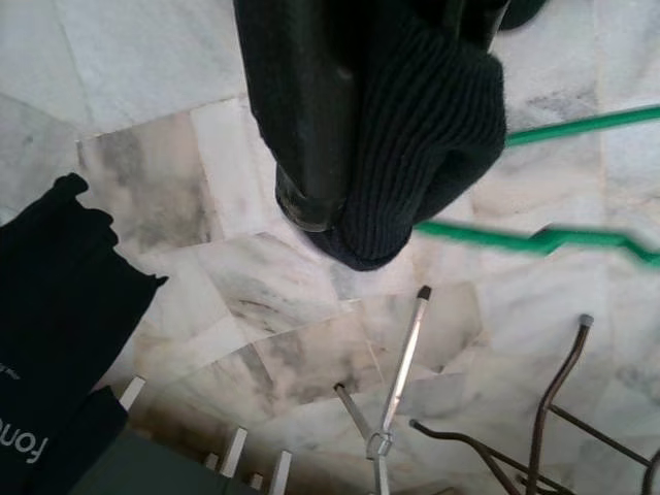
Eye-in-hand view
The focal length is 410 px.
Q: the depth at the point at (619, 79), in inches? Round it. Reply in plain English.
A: The point at (619, 79) sits about 28 inches away.
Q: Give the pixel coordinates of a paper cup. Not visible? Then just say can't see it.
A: can't see it
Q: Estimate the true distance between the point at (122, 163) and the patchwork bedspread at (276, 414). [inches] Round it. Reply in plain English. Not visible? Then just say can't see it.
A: can't see it
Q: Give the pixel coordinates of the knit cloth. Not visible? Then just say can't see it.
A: (414, 135)
